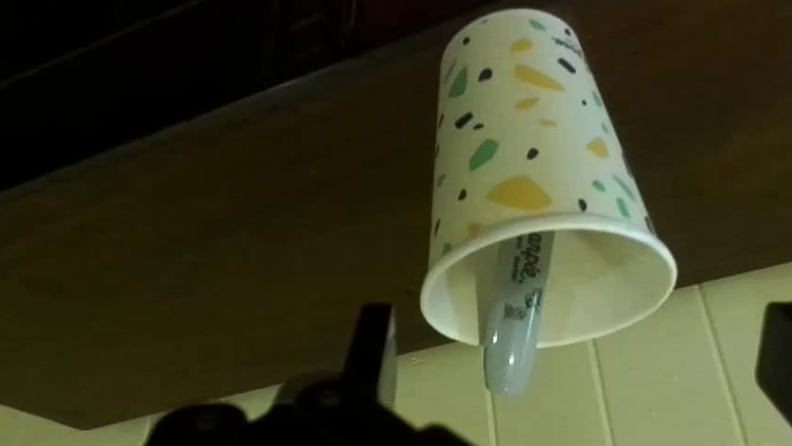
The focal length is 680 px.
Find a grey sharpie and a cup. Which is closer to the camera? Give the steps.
Grey sharpie: pixel (511, 343), depth ~ 25.1 cm
Cup: pixel (534, 128), depth ~ 22.2 cm
Depths: 22.2 < 25.1
Closer to the camera: cup
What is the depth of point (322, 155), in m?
0.33
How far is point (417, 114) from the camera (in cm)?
31.2
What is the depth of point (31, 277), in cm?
40.6
